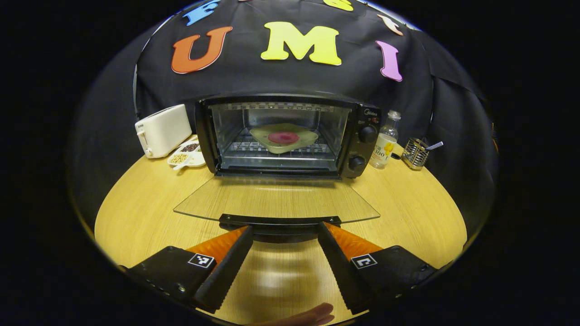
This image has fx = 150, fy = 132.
> Check whether the surface at 218,240 lies at a greater depth than the pale green plate at 283,138.
no
> Depth check: is the surface at 296,88 in front of the round wooden table at 408,203 from the camera's point of view?
no
> How far off is the pale green plate at 283,138 from the round wooden table at 408,203, in cm? Number only.
38.2
> Camera distance of the surface at 264,83, in cm? Number only.
48.5
> the depth at the surface at 348,85, in cm? Number only.
48.8
> Based on this photo, what's the distance between the surface at 391,123 and the surface at 296,88, in cm? Number only.
39.1
> How far off is the surface at 393,79 from the surface at 348,85, in cm? Number only.
27.5
